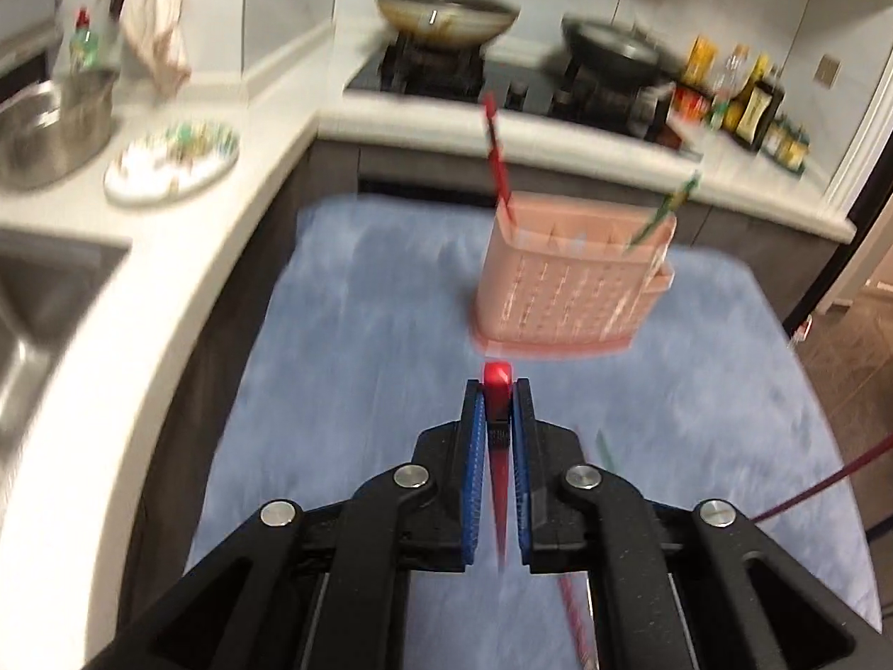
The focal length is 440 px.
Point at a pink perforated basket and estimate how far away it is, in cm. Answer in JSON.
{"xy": [560, 286], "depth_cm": 37.9}
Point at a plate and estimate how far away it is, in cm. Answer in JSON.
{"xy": [171, 164], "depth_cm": 44.3}
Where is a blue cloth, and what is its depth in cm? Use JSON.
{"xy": [363, 356], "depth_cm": 40.0}
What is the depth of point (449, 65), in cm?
88.6
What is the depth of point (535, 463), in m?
0.09
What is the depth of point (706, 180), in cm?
79.4
